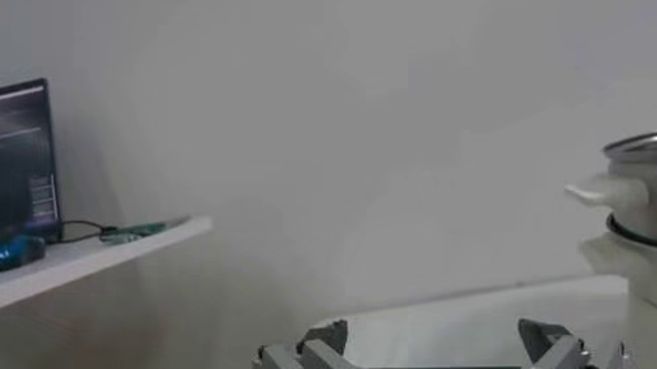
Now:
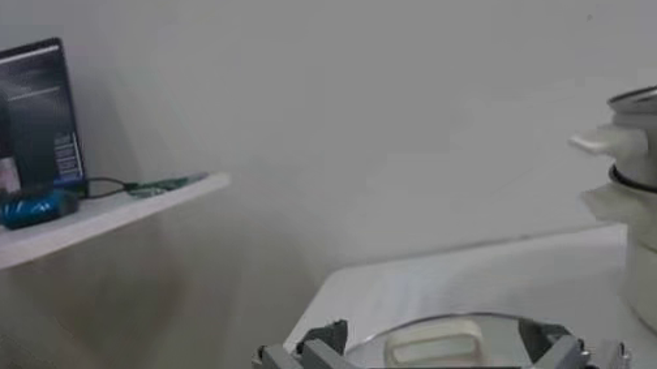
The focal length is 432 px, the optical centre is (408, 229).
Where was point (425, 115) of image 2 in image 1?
[416, 159]
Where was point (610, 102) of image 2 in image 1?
[605, 149]
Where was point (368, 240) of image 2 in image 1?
[356, 287]
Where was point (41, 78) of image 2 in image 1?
[22, 119]
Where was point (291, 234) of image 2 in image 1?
[276, 279]
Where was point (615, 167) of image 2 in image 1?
[613, 217]
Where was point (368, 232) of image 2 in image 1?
[356, 279]
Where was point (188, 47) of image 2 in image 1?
[176, 90]
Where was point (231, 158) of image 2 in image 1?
[216, 201]
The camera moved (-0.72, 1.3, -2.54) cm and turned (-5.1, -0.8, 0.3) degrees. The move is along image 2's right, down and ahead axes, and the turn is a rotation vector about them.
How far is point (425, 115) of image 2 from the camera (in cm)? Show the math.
Same point in image 1: (416, 159)
Lens distortion: small
With the camera's turn undone = (416, 159) rotated by (5.1, 0.8, -0.3) degrees = (422, 119)
Shift in y = 119 − 115 = 4 px, too small to triangulate
Estimated depth ≈ 70.1 cm
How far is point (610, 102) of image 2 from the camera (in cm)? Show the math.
Same point in image 1: (605, 149)
Lens distortion: small
With the camera's turn undone = (605, 149) rotated by (5.1, 0.8, -0.3) degrees = (616, 107)
Shift in x = 616 − 610 = 6 px, too small to triangulate
Estimated depth ≈ 40.6 cm
